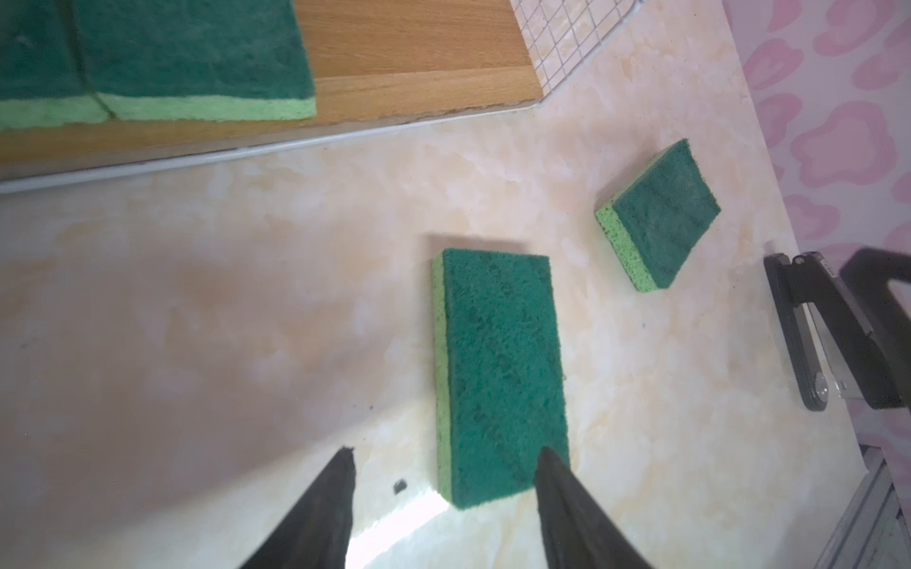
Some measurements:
[request] How far ahead of the fingertips is the green sponge at (501, 406), measured along the gripper's pointing direction? No need to be exact. Reply in plain English.
[reply] Estimated 55 mm.
[request] L/R offset to the green sponge at (501, 406) from the tips? No need to be exact. Reply in plain English.
[reply] Approximately 31 mm right.
